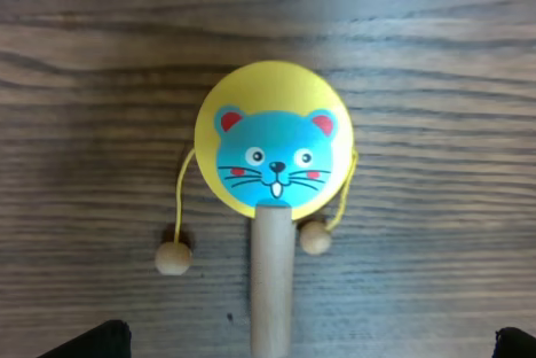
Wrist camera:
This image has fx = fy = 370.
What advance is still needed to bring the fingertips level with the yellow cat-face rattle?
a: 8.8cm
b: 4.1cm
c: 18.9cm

b

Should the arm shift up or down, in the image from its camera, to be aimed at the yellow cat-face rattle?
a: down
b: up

b

